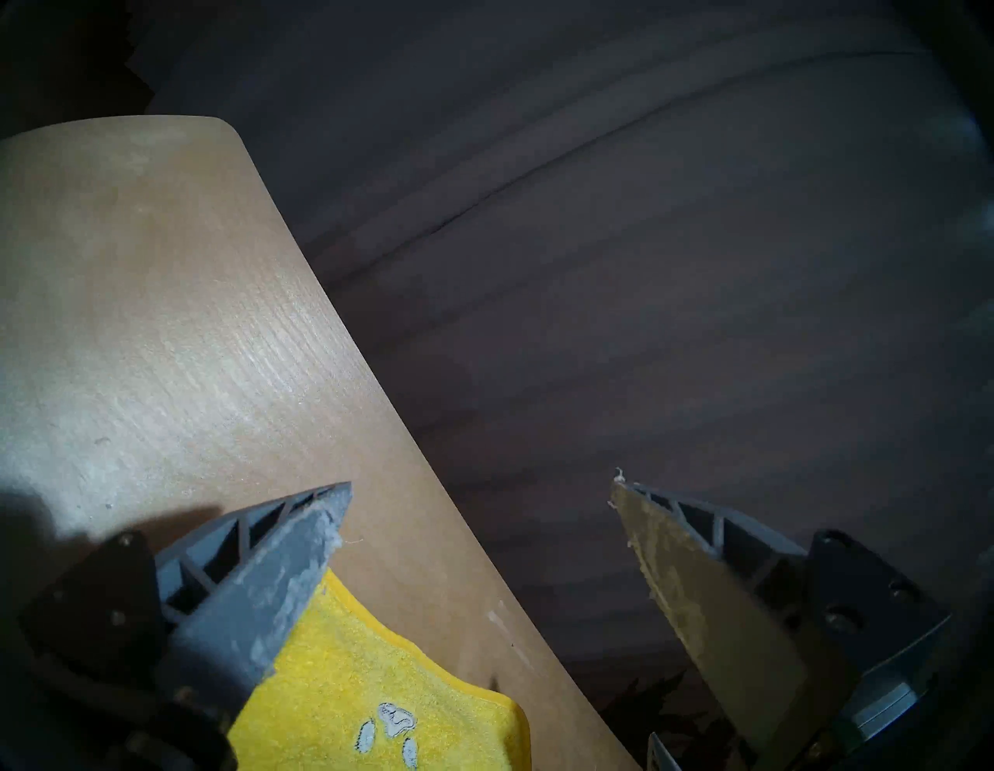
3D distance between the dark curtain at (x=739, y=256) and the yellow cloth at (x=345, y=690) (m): 0.85
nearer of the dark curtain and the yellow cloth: yellow cloth
